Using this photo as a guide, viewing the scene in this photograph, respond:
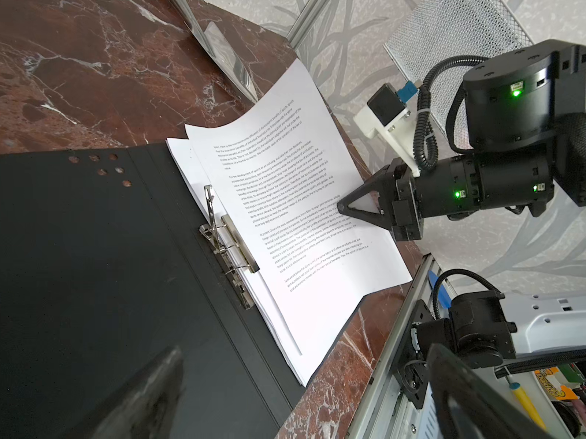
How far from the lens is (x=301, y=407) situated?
259 millimetres

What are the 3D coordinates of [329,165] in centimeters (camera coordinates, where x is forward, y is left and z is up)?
(32.0, -4.9, 6.6)

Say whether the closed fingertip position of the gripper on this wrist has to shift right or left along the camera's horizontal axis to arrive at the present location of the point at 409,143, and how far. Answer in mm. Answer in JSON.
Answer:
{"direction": "right", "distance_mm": 115}

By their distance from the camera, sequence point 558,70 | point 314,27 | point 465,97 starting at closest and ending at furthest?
point 558,70 → point 465,97 → point 314,27

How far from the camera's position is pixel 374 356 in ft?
1.180

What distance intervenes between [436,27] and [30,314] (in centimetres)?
78.5

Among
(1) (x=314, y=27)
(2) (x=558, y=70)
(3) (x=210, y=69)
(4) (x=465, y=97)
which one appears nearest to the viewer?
(2) (x=558, y=70)

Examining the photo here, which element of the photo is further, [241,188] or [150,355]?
[241,188]

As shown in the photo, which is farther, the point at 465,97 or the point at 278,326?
the point at 278,326

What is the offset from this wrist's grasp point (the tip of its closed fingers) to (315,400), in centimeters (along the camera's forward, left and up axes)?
(17.8, -2.2, -13.6)

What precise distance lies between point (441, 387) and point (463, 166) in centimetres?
21.6

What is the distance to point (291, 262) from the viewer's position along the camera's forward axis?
333mm

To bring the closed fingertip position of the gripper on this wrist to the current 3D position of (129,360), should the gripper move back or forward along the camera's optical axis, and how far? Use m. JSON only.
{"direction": "forward", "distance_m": 0.099}

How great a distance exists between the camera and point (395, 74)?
0.627m

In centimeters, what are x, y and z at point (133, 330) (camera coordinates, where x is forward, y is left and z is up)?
(20.3, 12.7, -8.2)

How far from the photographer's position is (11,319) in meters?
0.168

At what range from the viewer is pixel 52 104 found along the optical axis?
0.244 meters

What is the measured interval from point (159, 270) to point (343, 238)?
21.8 centimetres

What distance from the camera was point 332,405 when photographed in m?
0.282

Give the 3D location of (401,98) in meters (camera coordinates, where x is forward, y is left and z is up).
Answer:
(0.240, -0.108, 0.113)

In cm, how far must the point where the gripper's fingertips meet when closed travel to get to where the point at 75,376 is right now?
17.6

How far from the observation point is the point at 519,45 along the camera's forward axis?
0.453 meters

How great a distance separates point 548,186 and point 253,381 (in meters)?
0.312

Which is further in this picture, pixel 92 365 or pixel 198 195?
pixel 198 195

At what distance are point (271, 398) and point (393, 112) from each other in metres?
0.290

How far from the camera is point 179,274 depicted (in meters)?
0.243

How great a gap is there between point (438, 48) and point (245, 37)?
0.448 meters
